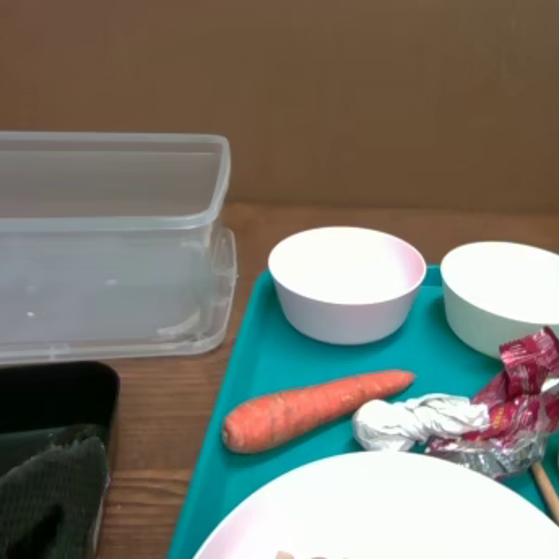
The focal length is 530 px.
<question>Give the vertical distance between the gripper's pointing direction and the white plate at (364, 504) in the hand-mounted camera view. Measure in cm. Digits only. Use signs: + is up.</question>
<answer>-14.9</answer>
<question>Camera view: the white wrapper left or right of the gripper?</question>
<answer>right</answer>
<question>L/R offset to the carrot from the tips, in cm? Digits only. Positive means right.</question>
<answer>-4.0</answer>
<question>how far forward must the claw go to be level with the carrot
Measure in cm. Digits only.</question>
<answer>15.8</answer>
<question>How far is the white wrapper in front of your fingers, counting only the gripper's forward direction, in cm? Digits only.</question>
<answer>15.1</answer>
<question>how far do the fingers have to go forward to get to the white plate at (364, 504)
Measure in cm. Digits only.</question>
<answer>11.3</answer>
